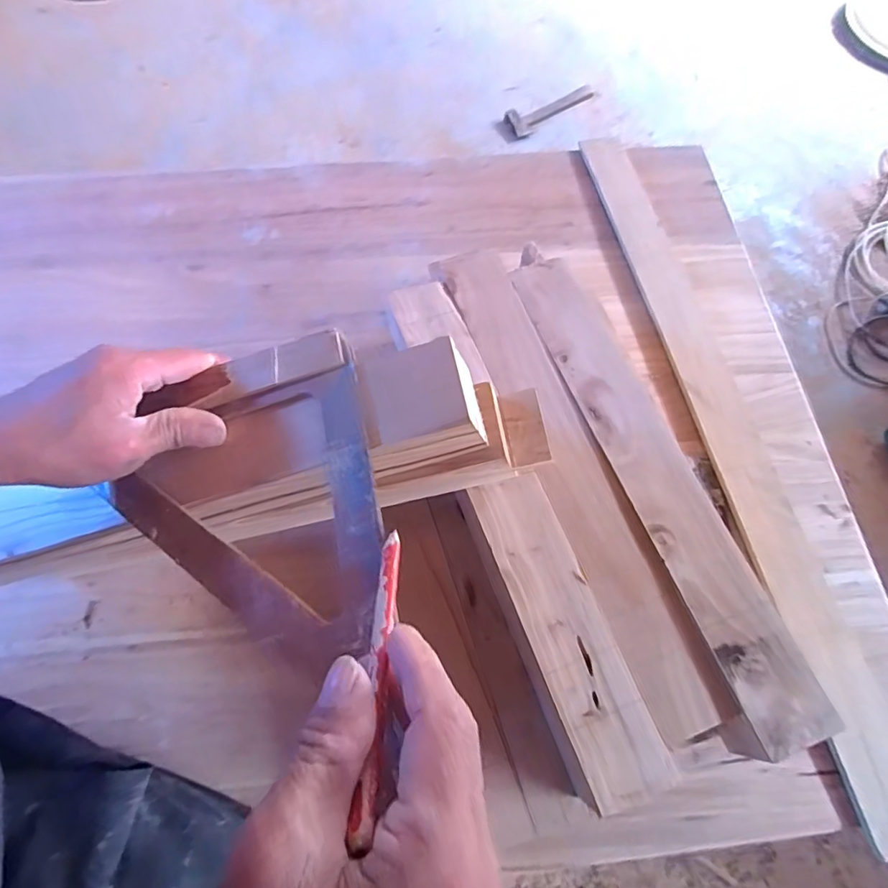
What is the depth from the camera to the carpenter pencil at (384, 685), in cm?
22.8
